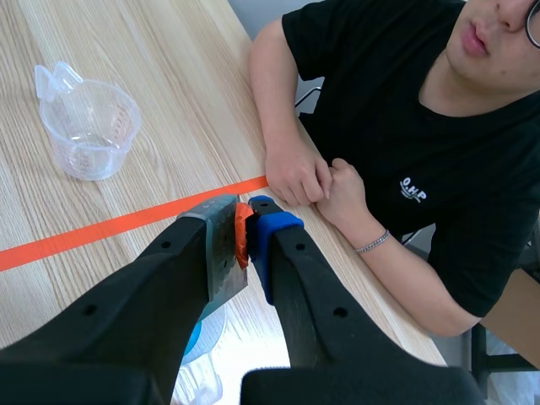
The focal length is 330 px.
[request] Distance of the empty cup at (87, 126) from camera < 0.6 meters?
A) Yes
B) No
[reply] A) Yes
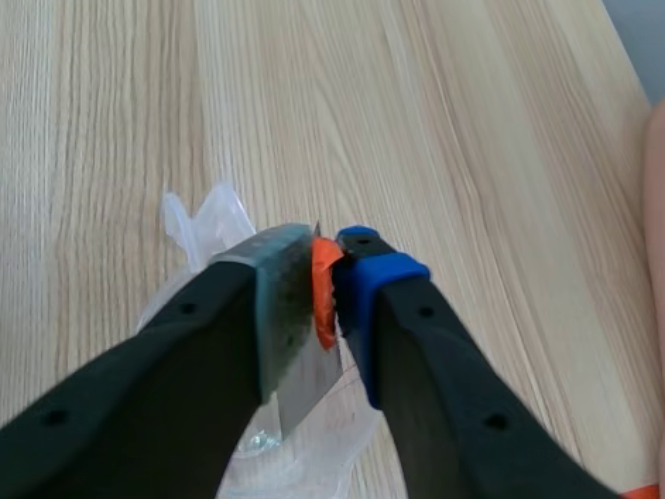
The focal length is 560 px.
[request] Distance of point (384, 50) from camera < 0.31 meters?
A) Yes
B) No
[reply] B) No
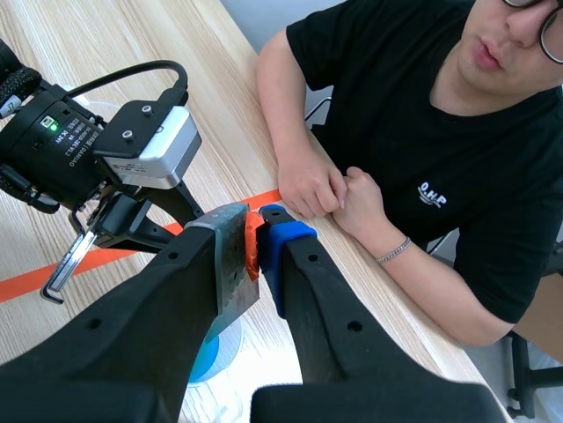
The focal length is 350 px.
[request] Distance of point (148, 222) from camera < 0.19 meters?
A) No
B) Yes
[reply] A) No
